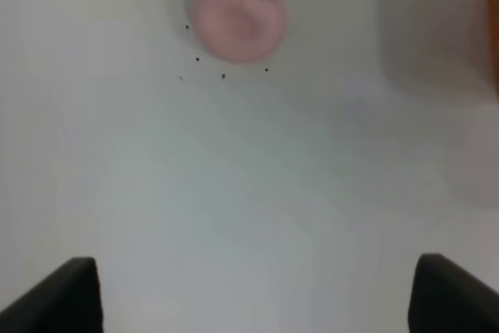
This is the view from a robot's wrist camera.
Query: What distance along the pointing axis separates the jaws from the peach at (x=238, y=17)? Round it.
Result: 0.32 m
